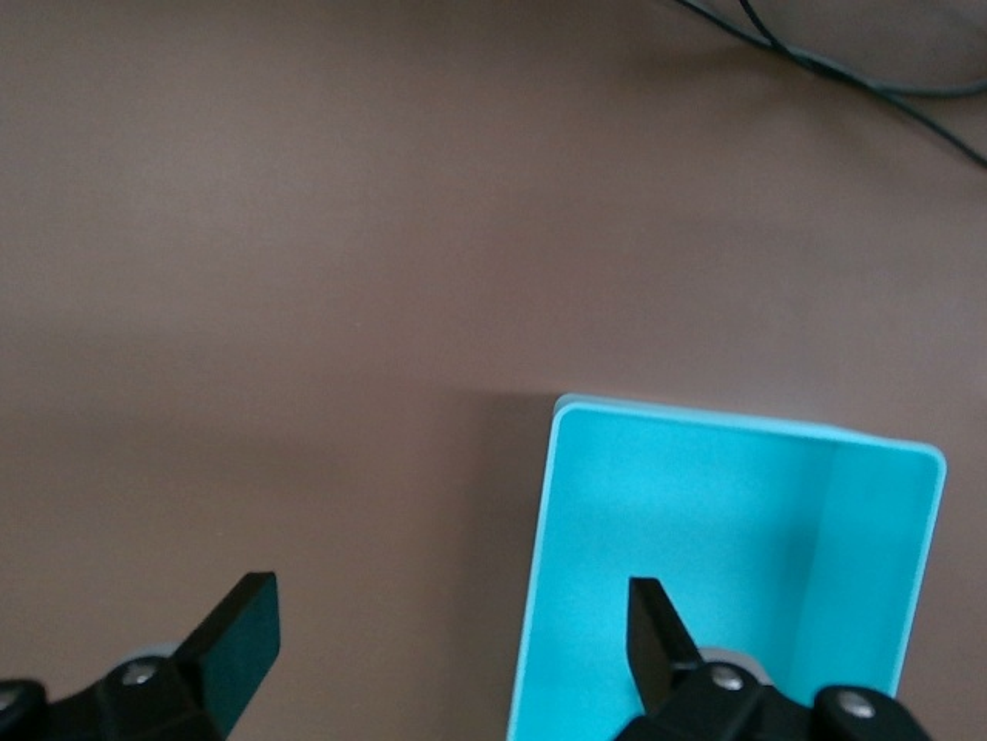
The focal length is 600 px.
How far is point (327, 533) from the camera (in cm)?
47.3
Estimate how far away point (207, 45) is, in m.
0.43
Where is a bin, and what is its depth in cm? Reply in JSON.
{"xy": [727, 542], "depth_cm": 46.4}
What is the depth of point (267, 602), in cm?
14.4
